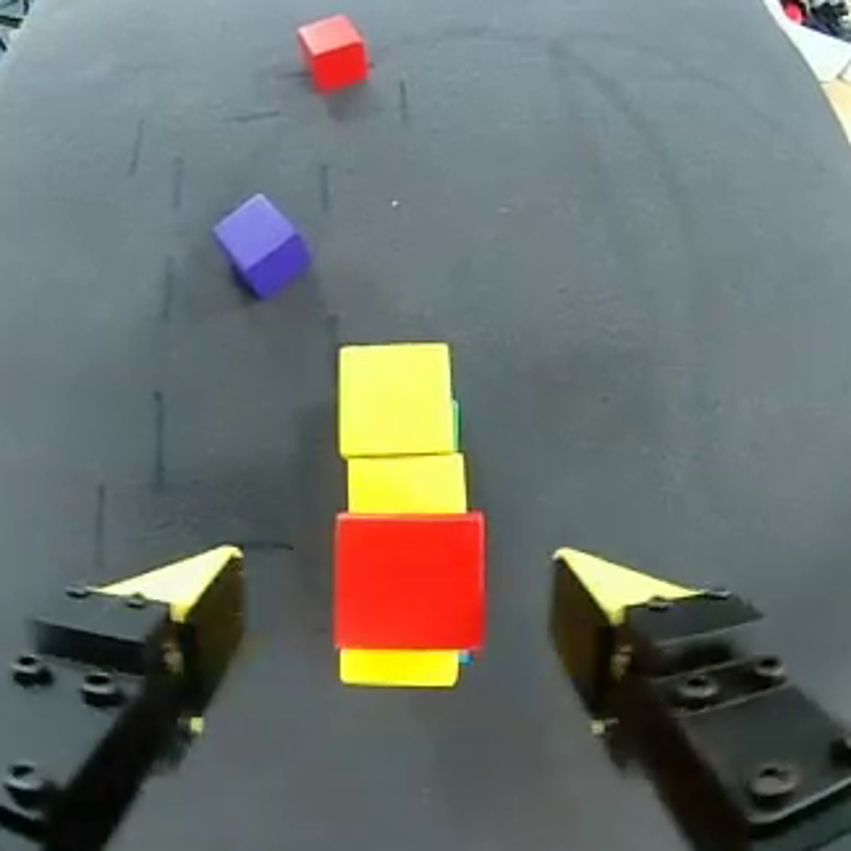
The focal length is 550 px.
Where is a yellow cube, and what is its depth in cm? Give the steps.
Position in the image: (396, 386)
Edge pixels: (340, 402), (452, 397)
Size in the image = sqrt((452 - 340)**2 + (402 - 397)**2) = 112 px
Actual size ~ 3.0 cm
Distance from the camera = focal length * actual size / size in the image = 550 * 3.0 / 112 = 14.7 cm
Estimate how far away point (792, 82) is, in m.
0.306
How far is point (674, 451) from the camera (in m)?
0.226
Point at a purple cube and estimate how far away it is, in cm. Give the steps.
Position in the image: (268, 250)
Edge pixels: (235, 208), (289, 280)
Size in the image = sqrt((289 - 235)**2 + (280 - 208)**2) = 90 px
Actual size ~ 4.1 cm
Distance from the camera = focal length * actual size / size in the image = 550 * 4.1 / 90 = 25.1 cm
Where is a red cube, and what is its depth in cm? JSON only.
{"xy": [331, 45], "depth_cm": 27.4}
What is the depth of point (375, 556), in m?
0.126
